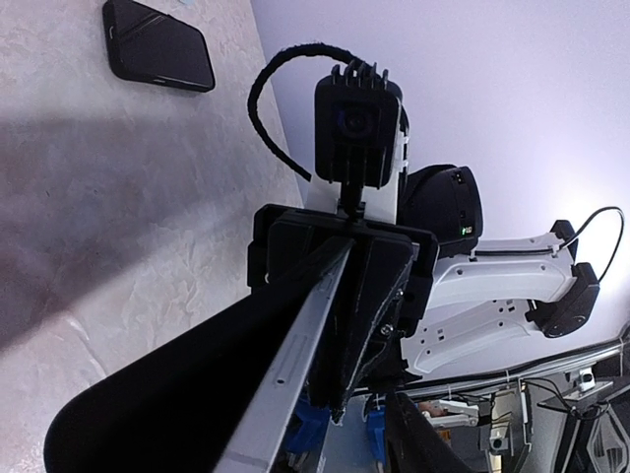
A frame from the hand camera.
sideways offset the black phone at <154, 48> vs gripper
13.6 cm left
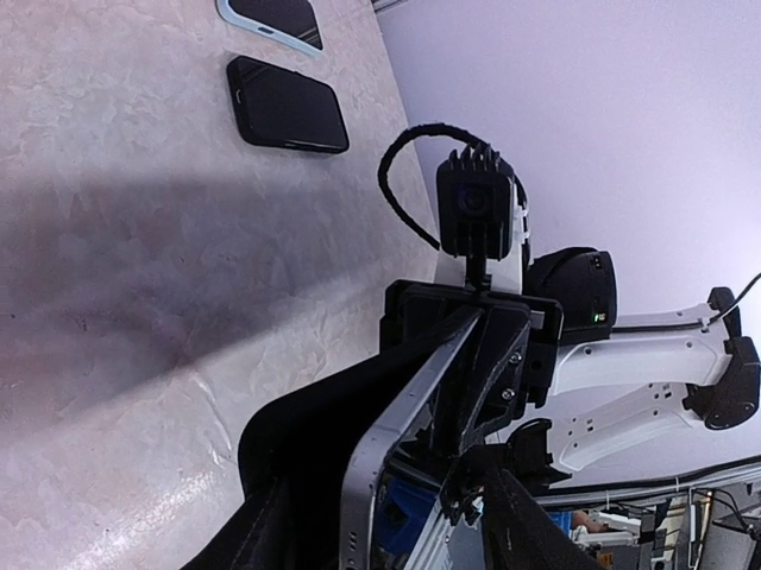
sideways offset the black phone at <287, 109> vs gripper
7.8 cm left
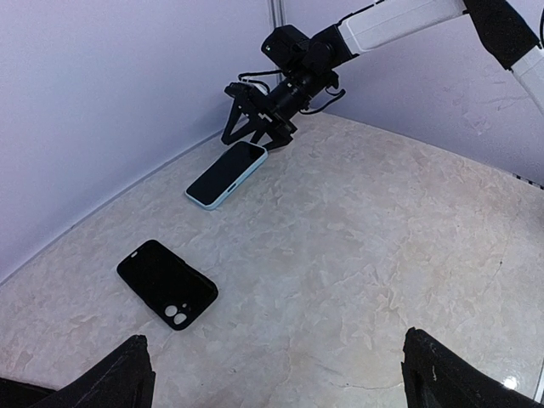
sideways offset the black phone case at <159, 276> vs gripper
15.0 cm left
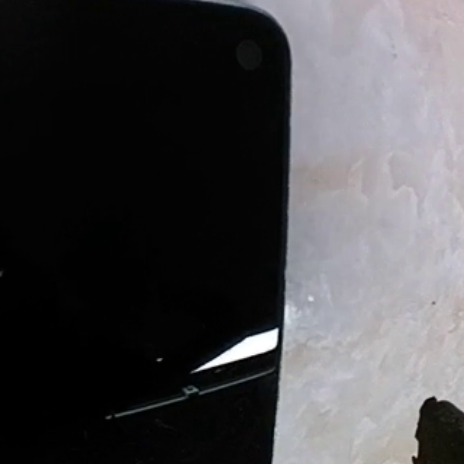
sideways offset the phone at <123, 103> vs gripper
1.4 cm left
